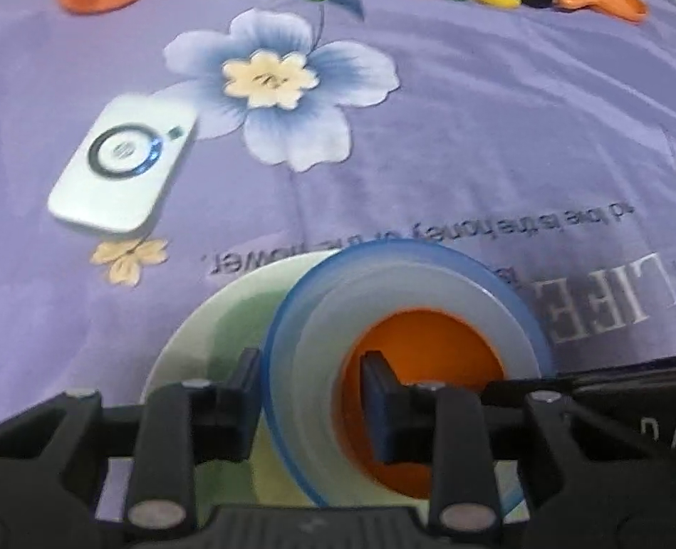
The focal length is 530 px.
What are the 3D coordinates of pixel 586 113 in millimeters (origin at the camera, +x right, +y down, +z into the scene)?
(198, -123, 370)

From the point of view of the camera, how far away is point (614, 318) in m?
0.275

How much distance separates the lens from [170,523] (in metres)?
0.061

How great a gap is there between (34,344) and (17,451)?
0.577 ft

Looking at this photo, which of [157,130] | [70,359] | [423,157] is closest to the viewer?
[70,359]

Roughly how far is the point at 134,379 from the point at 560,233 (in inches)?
9.89

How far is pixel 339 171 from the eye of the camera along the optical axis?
305 millimetres

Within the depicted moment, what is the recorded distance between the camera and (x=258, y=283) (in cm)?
23.8

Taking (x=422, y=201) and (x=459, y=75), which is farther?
(x=459, y=75)

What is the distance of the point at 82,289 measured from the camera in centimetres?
24.3

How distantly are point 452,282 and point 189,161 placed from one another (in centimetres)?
18.4

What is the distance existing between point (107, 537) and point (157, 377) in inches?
6.23

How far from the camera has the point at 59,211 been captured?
0.248 metres

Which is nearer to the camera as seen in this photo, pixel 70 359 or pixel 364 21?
pixel 70 359

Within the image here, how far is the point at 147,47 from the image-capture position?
347mm

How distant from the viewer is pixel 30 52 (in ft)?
1.085

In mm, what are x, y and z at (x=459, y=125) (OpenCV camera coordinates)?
(83, -99, 340)

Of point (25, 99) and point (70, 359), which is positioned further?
point (25, 99)

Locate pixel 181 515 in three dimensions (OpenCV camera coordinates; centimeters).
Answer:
(-2.0, 3.2, 6.3)

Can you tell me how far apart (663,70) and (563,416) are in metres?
0.504

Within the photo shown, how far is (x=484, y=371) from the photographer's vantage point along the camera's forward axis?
0.171 metres

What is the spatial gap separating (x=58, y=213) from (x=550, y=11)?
46.8cm

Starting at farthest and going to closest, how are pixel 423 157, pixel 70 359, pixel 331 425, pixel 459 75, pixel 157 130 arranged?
pixel 459 75 → pixel 423 157 → pixel 157 130 → pixel 70 359 → pixel 331 425
